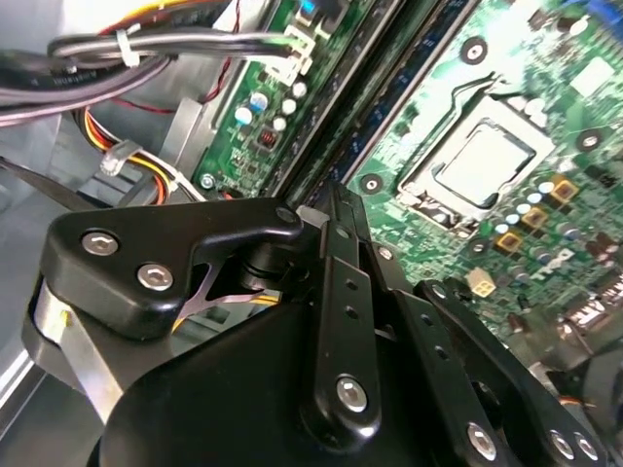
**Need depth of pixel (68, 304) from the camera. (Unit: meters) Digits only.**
0.072

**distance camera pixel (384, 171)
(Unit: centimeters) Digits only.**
19.6

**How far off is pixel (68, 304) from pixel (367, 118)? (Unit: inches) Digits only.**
5.6

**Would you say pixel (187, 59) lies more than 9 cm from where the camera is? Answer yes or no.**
Yes

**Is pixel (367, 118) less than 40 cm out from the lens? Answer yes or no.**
Yes

